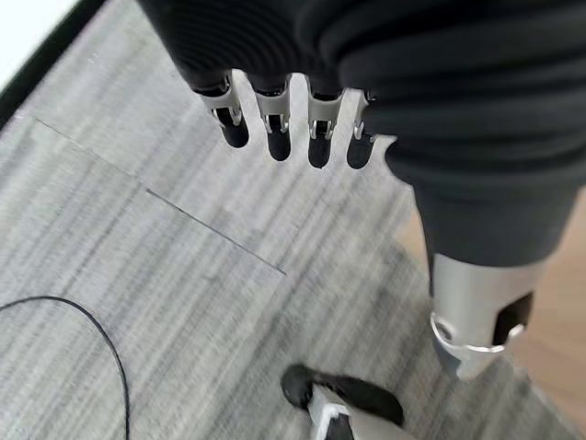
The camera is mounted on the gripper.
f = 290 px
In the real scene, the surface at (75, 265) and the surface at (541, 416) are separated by 806 millimetres, point to point.
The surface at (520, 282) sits 59 millimetres from the camera.
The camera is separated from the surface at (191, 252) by 513 millimetres.
